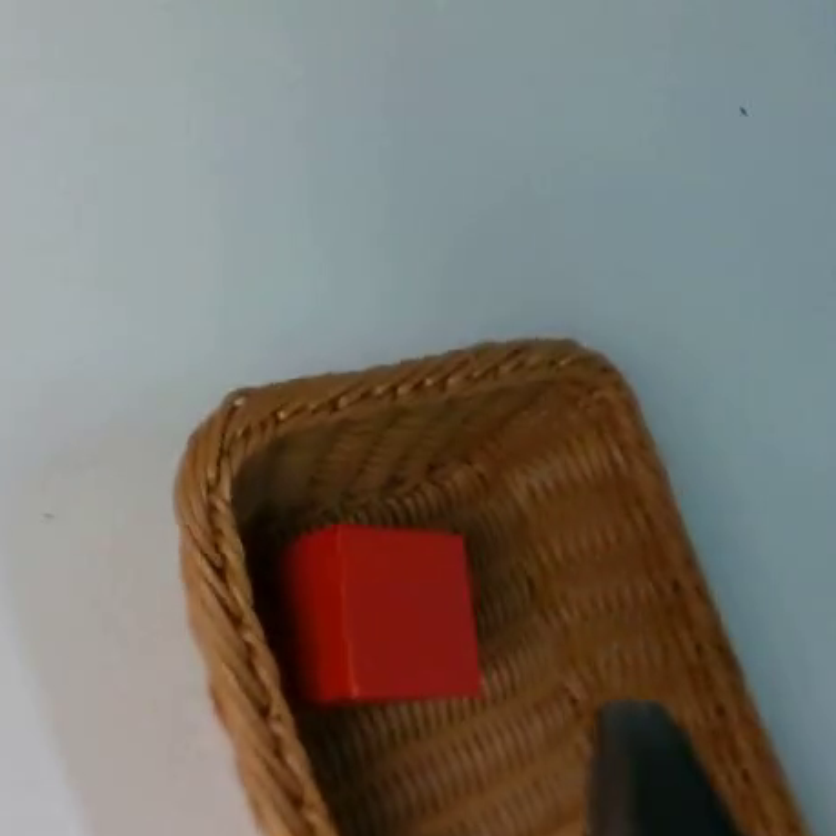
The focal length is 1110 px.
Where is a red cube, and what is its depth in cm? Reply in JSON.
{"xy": [379, 623], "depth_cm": 33.8}
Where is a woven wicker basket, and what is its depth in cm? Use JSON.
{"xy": [512, 447], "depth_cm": 42.4}
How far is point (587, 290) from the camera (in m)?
0.509
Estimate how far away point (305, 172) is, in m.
0.440
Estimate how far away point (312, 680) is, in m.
0.347
